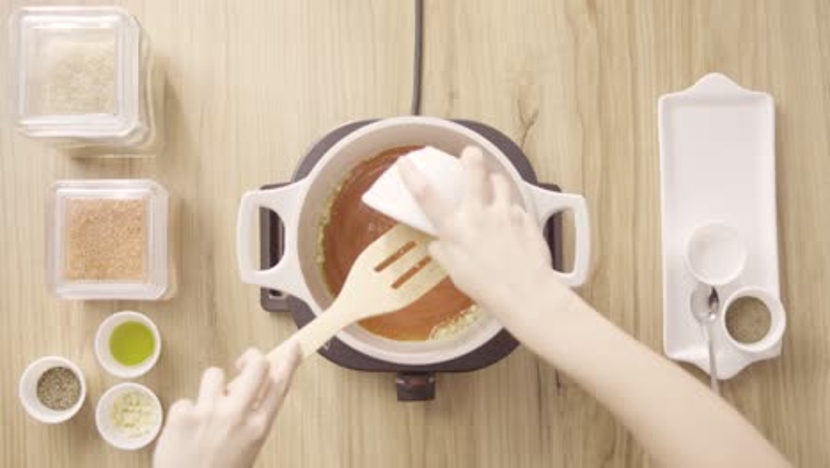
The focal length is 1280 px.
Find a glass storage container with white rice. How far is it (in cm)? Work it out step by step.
Position in the image: (86, 80)
Edges: (13, 15), (158, 148)
Size in the image = √((158 − 13)² + (148 − 15)²) = 197 px
True size ≈ 18.5 cm
Distance = focal length × true size ÷ size in the image = 1280 × 18.5 ÷ 197 = 120.2 cm
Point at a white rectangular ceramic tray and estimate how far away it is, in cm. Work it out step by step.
Position in the image: (715, 192)
Edges: (719, 75), (719, 376)
Size in the image = 376 − 75 = 301 px
True size ≈ 29.8 cm
Distance = focal length × true size ÷ size in the image = 1280 × 29.8 ÷ 301 = 126.7 cm
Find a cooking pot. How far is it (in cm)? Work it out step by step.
Position in the image: (318, 199)
Edges: (236, 238), (587, 217)
Size in the image = √((587 − 236)² + (238 − 217)²) = 352 px
True size ≈ 31.3 cm
Distance = focal length × true size ÷ size in the image = 1280 × 31.3 ÷ 352 = 113.8 cm
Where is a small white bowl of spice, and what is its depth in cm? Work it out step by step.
Position in the image: (52, 389)
Edges: (36, 419), (68, 360)
Size in the image = √((68 − 36)² + (419 − 360)²) = 67 px
True size ≈ 6.4 cm
Distance = focal length × true size ÷ size in the image = 1280 × 6.4 ÷ 67 = 122.3 cm
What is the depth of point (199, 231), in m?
1.256
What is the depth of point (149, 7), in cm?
126.7
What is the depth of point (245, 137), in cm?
126.1
